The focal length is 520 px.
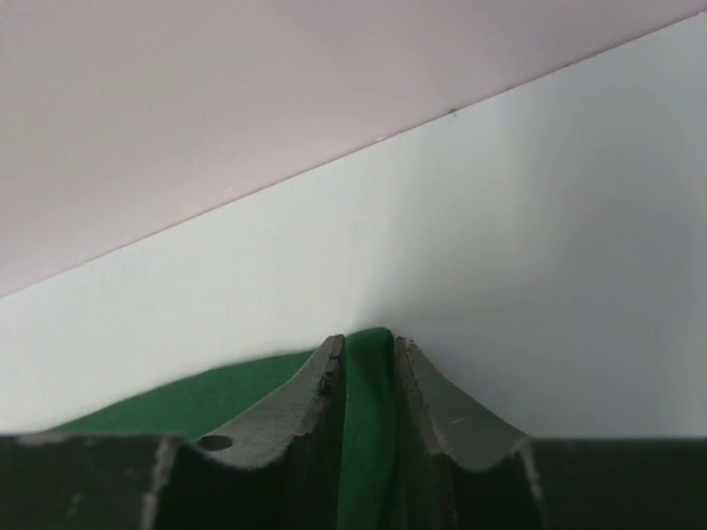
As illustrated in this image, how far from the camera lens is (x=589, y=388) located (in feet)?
0.378

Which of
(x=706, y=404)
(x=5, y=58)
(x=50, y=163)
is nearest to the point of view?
(x=706, y=404)

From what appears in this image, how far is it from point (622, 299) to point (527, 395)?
32mm

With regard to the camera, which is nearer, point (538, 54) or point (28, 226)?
point (538, 54)

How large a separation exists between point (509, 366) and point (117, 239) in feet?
0.670

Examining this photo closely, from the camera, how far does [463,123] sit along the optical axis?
0.148m

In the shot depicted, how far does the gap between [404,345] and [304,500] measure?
70mm

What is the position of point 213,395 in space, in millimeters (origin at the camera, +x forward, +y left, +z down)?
(201, 55, 51)

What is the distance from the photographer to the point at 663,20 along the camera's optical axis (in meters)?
0.116

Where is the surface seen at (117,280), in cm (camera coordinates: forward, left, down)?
(26.6, 12.1, 0.8)

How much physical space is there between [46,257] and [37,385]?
8.5cm

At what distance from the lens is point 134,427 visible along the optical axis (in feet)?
0.763

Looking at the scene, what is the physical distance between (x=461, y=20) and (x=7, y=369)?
36.5 centimetres

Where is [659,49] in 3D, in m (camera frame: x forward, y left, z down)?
(0.117, -0.071, -0.050)

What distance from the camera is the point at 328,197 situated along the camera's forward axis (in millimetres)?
178

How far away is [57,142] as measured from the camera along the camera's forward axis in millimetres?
164

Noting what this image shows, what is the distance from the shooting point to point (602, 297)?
117 millimetres

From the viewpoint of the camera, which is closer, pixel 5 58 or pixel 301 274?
pixel 5 58

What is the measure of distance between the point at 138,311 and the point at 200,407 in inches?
2.71

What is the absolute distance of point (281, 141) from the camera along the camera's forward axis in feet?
0.548

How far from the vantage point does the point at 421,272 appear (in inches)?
5.88

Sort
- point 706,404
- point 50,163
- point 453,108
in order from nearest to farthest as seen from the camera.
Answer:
point 706,404 < point 453,108 < point 50,163

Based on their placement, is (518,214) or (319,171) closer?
(518,214)
